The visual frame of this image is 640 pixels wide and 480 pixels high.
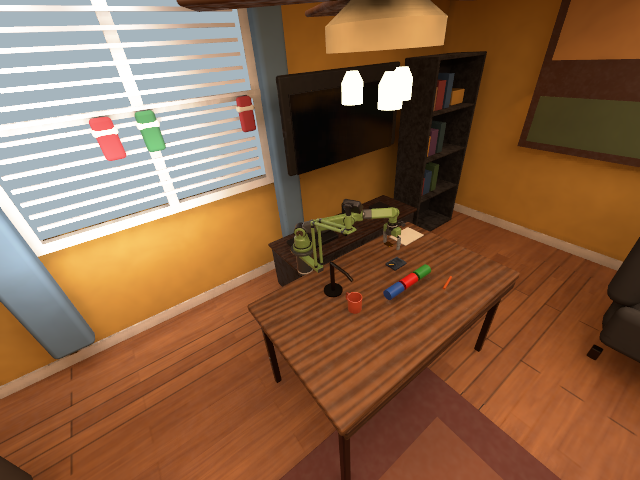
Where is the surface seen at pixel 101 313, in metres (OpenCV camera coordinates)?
(-1.821, 0.612, 2.410)

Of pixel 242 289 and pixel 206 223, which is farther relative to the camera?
pixel 242 289

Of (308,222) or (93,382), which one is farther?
(93,382)

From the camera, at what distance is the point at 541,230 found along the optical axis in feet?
11.150

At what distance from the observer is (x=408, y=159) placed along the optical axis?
3207mm

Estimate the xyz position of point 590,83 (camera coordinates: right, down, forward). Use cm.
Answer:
(237.4, -137.3, 253.8)

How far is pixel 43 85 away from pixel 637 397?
4118 mm

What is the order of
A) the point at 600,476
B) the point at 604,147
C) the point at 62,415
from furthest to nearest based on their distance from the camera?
1. the point at 604,147
2. the point at 62,415
3. the point at 600,476

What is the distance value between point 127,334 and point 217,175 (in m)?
1.653

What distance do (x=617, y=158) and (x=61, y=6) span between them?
417.0 centimetres

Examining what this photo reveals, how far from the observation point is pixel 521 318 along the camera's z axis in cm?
252.6

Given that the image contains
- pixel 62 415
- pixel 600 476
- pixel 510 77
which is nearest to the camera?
pixel 600 476

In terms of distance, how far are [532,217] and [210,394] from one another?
3.833 metres

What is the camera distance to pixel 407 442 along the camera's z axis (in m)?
1.782

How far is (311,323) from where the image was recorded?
1613 mm

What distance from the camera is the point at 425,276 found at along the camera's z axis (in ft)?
6.154

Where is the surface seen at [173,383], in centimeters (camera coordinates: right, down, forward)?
(-112.7, 110.4, 222.6)

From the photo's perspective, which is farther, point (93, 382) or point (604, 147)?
point (604, 147)

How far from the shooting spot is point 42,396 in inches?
86.81

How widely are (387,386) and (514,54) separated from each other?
3522 millimetres

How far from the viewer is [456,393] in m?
2.010

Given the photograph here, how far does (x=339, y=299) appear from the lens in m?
1.753

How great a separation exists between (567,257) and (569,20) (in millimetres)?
2260
